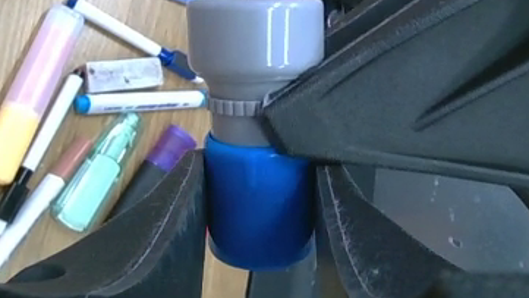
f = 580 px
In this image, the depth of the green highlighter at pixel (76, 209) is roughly 357 millimeters.
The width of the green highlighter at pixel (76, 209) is 24 millimeters.
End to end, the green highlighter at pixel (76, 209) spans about 85 millimeters.
